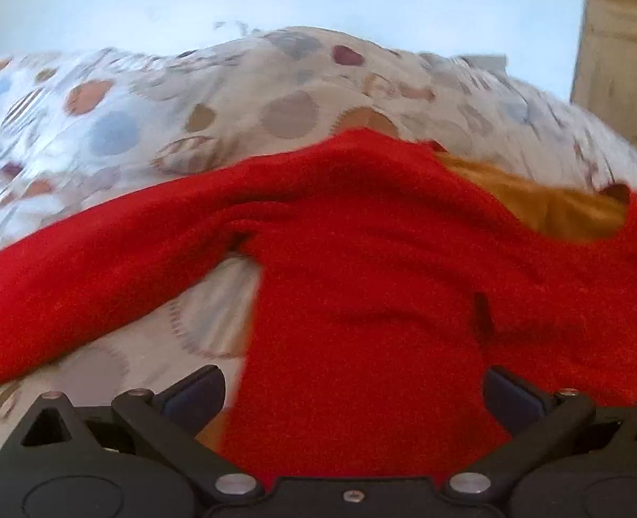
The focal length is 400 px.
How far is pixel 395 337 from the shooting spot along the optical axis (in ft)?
0.540

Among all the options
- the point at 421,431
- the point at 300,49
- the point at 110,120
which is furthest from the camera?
the point at 300,49

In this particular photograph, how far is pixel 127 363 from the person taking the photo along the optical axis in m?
0.171

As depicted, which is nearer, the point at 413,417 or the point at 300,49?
the point at 413,417

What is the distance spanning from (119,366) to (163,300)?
0.048 m

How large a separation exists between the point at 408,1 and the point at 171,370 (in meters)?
1.232

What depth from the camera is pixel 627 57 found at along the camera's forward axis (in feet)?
2.556

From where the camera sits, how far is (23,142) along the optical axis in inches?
13.28

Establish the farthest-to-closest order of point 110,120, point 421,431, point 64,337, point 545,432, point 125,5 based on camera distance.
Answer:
1. point 125,5
2. point 110,120
3. point 64,337
4. point 421,431
5. point 545,432

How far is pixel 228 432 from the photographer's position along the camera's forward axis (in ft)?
0.443

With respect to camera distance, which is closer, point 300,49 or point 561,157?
point 561,157

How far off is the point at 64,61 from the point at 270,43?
0.299 meters

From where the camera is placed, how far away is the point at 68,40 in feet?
3.478

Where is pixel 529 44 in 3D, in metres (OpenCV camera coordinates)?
(0.670, -0.715, 1.040)

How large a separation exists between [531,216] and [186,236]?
0.719 feet

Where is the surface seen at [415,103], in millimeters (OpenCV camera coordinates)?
(97, -160, 382)

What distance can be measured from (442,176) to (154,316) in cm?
19.6

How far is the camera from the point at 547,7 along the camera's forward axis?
959 millimetres

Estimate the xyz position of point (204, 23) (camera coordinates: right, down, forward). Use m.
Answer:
(-0.374, -0.738, 1.066)

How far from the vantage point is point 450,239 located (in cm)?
21.7

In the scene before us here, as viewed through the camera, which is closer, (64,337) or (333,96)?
(64,337)

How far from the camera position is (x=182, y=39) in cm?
109.5

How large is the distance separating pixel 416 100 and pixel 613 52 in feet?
3.290
